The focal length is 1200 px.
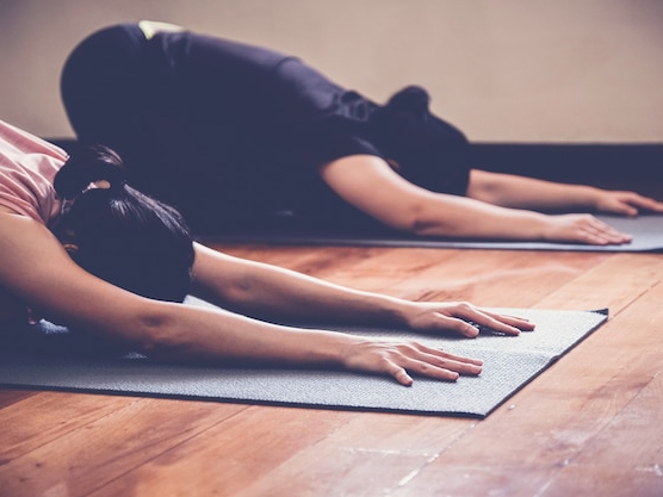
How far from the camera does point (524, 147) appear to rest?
402 centimetres

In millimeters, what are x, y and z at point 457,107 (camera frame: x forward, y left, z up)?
(4082, -428, 479)

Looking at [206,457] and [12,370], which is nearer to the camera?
[206,457]

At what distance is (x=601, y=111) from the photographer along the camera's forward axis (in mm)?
3893

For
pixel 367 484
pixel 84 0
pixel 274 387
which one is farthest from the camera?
pixel 84 0

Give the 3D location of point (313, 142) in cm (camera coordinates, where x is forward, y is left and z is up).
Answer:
(305, 5, 27)

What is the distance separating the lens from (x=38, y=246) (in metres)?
1.87

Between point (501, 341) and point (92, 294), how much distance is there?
69 centimetres

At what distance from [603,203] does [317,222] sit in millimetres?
801

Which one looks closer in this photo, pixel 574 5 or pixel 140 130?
pixel 140 130

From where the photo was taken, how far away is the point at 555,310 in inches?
90.1

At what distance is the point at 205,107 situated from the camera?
3165 millimetres

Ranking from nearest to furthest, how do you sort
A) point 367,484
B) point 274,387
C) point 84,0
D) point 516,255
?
point 367,484 → point 274,387 → point 516,255 → point 84,0

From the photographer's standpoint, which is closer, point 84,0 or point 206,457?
point 206,457

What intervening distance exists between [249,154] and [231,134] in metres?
0.07

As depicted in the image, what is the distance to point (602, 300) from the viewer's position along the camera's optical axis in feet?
7.75

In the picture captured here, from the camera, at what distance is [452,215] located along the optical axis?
10.0 feet

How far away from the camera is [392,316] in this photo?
7.03 ft

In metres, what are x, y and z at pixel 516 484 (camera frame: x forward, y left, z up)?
(1.42, -0.22, -0.28)

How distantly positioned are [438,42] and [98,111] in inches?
54.4

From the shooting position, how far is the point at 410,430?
1.63 m

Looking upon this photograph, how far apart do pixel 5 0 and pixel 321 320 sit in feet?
9.48

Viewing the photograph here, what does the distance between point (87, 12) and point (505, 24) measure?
5.27 ft
